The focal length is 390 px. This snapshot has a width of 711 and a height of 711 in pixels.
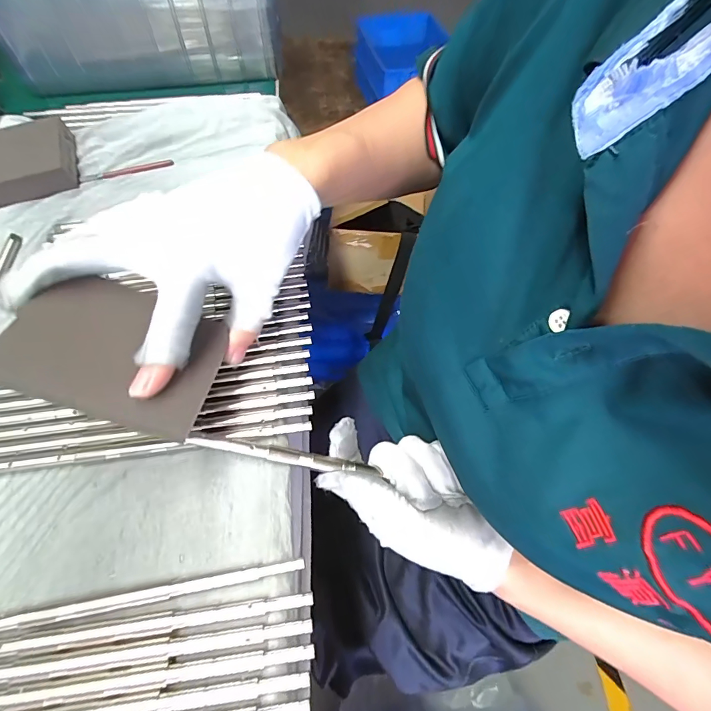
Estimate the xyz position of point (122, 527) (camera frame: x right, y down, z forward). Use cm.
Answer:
(-13.3, 9.7, 22.7)

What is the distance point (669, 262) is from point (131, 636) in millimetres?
288

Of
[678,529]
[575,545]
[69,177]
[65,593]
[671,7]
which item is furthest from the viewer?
[69,177]

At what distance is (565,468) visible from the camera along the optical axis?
183 mm

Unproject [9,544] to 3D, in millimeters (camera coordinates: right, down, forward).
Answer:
(-196, 106, 224)

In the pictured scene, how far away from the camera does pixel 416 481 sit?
0.24 metres

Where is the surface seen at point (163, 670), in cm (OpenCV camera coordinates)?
(-9.1, 14.8, 19.3)

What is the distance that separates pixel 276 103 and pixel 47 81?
10.25 inches

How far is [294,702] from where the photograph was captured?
189 millimetres

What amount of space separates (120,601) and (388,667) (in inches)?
10.11

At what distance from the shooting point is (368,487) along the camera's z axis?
24.6 cm

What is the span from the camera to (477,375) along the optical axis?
0.689 feet

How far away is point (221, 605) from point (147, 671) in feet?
0.13

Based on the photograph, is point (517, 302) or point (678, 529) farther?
point (517, 302)

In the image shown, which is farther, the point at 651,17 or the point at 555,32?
the point at 555,32

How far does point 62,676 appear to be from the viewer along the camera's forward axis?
192 millimetres

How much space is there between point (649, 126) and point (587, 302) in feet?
0.20

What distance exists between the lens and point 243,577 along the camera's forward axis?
211mm

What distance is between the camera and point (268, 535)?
226 mm

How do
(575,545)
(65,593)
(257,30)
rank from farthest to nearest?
1. (257,30)
2. (65,593)
3. (575,545)

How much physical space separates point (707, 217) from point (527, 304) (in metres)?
0.07

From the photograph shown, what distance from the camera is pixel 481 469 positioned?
207 millimetres

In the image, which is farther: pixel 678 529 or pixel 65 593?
pixel 65 593
